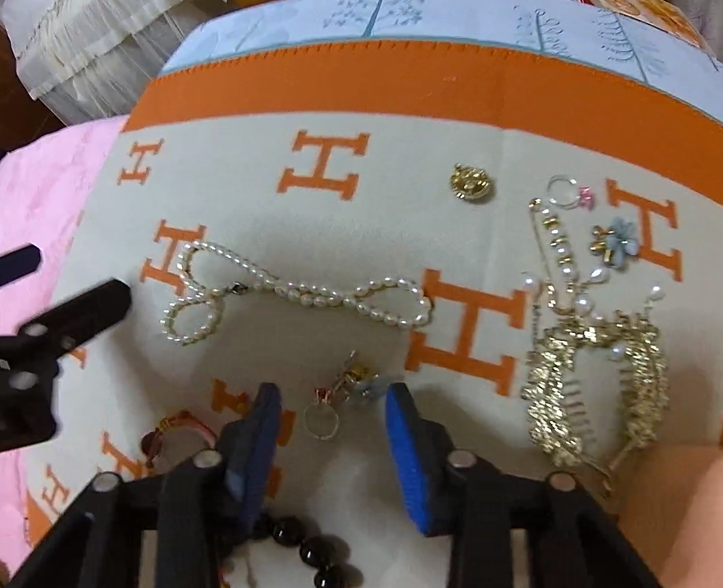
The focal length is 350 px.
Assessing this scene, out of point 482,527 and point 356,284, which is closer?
point 482,527

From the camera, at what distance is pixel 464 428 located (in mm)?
128

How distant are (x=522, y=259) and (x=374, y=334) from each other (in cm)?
7.2

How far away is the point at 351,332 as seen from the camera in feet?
0.49

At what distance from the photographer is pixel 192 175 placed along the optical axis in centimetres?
20.6

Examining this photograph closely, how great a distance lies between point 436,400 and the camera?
134 millimetres

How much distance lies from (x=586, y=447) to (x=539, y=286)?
2.78 inches

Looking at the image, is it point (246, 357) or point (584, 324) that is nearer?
point (584, 324)

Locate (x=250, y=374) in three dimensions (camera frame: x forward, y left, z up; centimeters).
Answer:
(15.6, 5.2, -3.8)

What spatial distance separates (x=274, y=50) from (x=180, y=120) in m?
0.10

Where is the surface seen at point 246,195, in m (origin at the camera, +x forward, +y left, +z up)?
(0.187, 0.065, 0.057)

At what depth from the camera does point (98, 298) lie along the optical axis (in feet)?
0.34

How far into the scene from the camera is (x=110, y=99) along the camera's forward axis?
3.575ft

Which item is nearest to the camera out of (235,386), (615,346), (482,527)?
(482,527)

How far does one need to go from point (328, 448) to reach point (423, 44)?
0.808 feet

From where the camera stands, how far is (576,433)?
0.375 feet

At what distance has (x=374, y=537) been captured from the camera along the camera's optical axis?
122mm

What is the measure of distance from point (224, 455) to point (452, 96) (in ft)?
0.66

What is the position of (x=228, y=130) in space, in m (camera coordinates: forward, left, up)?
(0.209, 0.089, 0.114)

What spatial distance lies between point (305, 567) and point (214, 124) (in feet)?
0.91

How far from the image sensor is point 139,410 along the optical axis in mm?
168

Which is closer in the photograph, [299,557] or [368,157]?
[299,557]

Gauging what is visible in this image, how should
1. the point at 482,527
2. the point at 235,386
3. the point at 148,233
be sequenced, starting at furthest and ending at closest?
the point at 148,233 → the point at 235,386 → the point at 482,527
